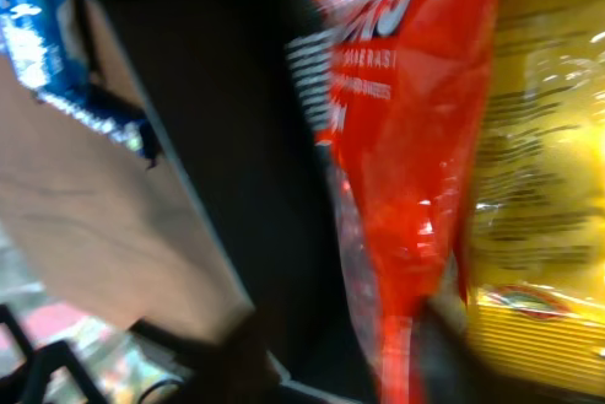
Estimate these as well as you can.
* **the yellow packet seen at [601, 225] left or right of hand:** right
* **the yellow packet seen at [601, 225] forward offset from the fingertips along the tool axis (centimetres):** 2.6
* **Aim at the yellow packet seen at [601, 225] image vertical direction:** up
